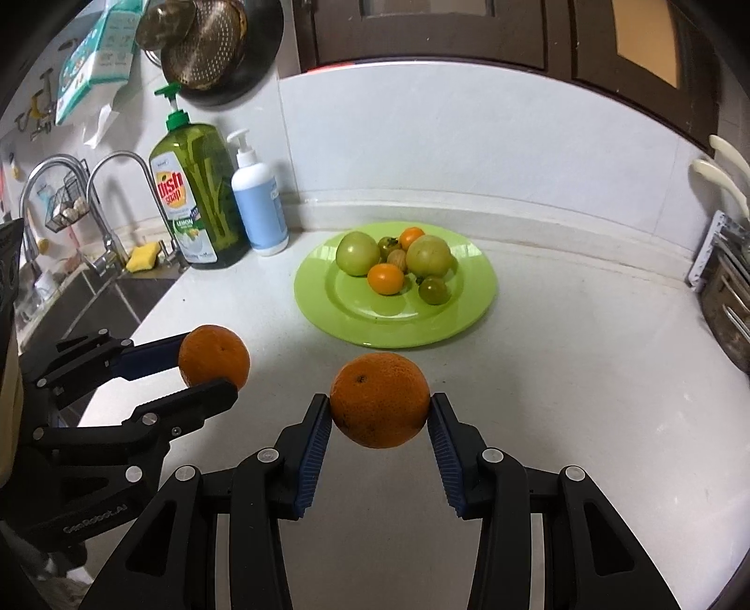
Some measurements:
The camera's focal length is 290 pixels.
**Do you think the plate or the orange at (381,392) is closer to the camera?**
The orange, it seems.

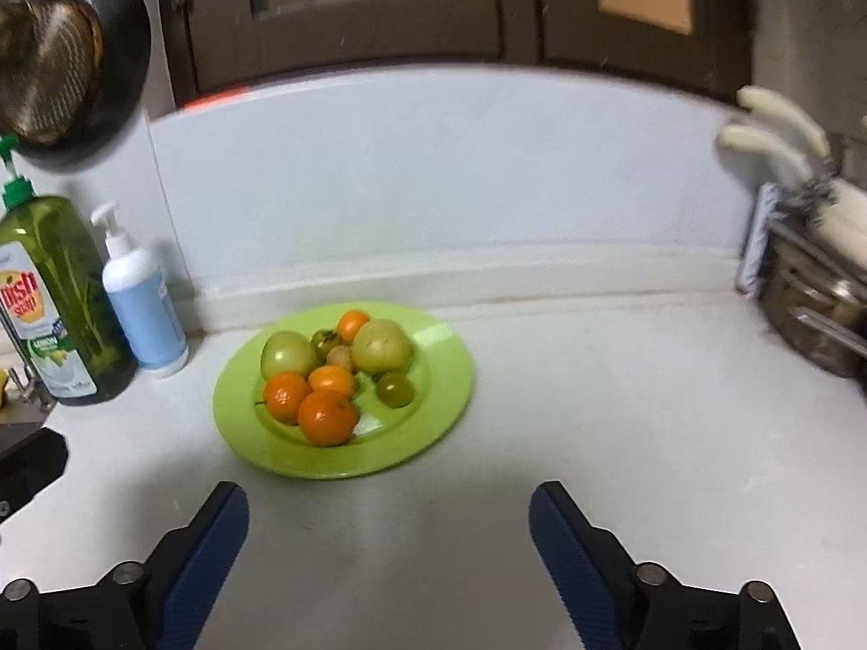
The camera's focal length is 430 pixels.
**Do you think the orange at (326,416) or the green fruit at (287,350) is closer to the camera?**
The orange, it seems.

